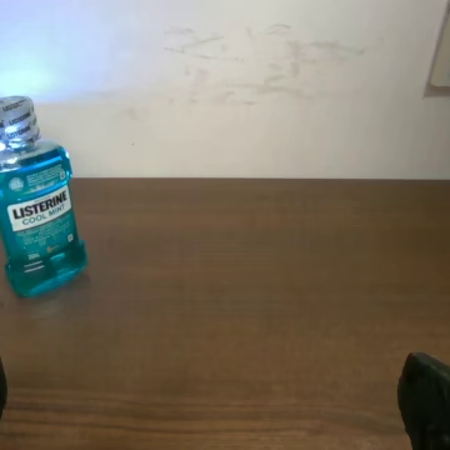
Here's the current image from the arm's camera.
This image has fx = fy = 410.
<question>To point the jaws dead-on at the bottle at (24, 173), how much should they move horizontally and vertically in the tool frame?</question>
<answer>14.5 cm left and 2.8 cm down</answer>
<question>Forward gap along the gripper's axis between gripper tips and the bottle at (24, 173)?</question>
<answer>24.4 cm</answer>
